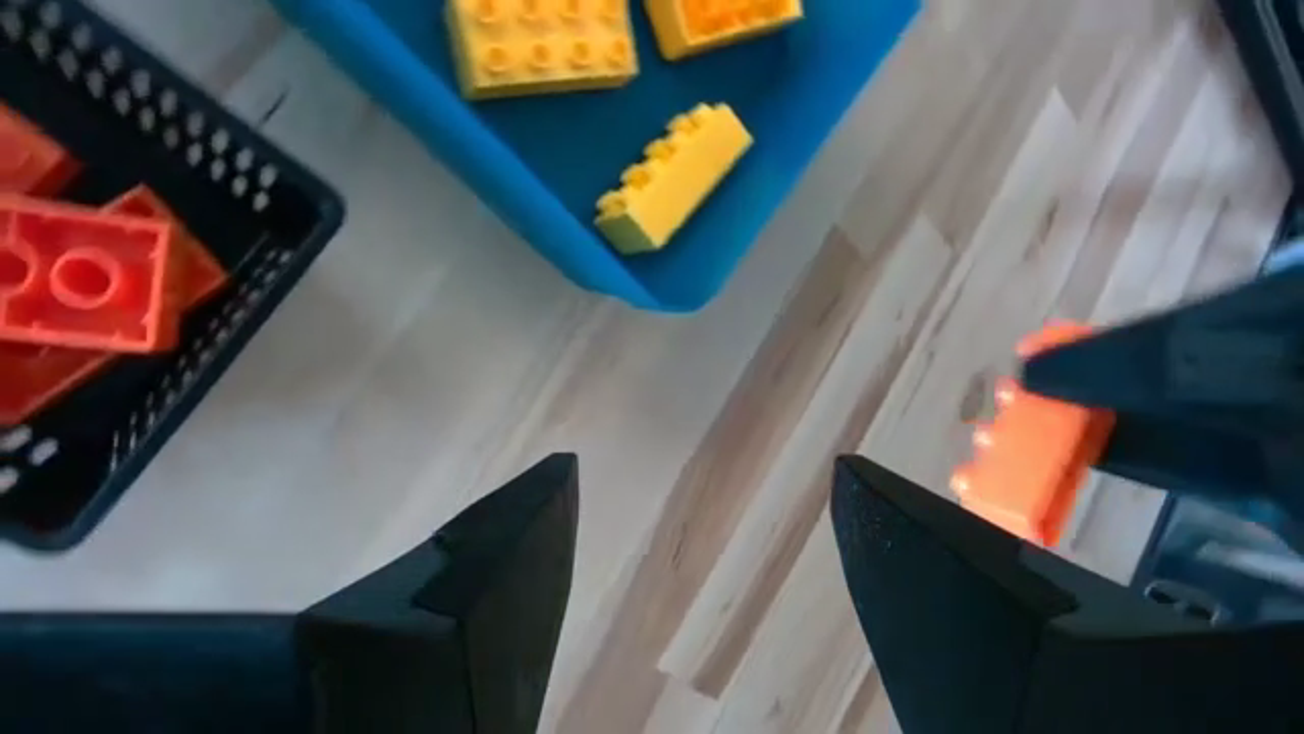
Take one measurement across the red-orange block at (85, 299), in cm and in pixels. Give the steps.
True size ≈ 3.4 cm
Endpoints: (81, 348), (94, 210)
Size in pixels = √((94 − 81)² + (348 − 210)²) = 139 px
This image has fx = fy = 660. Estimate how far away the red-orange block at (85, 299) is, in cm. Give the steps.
Distance from the camera = focal length × true size ÷ size in pixels = 660 × 3.4 ÷ 139 = 16.1 cm
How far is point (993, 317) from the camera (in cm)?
40.2
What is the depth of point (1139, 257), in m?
0.48
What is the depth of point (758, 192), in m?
0.25
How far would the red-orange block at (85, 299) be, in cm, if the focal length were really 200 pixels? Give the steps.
Distance from the camera = focal length × true size ÷ size in pixels = 200 × 3.4 ÷ 139 = 4.9 cm
